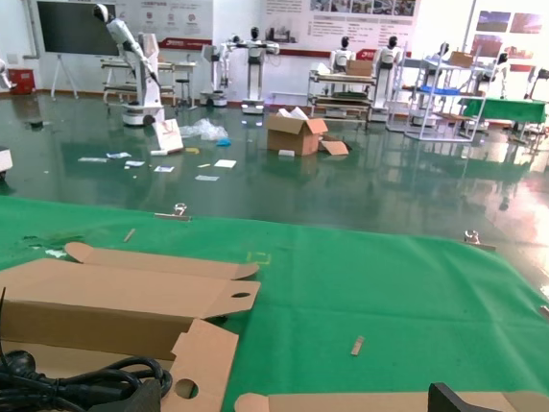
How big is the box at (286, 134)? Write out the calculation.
Real size ≈ 56.3 cm
Edge pixels: (267, 133), (319, 138)
Size in pixels = √((319 - 267)² + (138 - 133)²) = 52 px
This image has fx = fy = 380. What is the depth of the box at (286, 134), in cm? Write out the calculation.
Depth = focal length × real size / size in pixels = 380 × 56.3 / 52 = 411.4 cm
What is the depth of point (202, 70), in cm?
591.2
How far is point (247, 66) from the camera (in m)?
5.861
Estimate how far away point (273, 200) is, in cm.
285.1
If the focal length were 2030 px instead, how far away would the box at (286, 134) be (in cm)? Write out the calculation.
Depth = focal length × real size / size in pixels = 2030 × 56.3 / 52 = 2197.9 cm
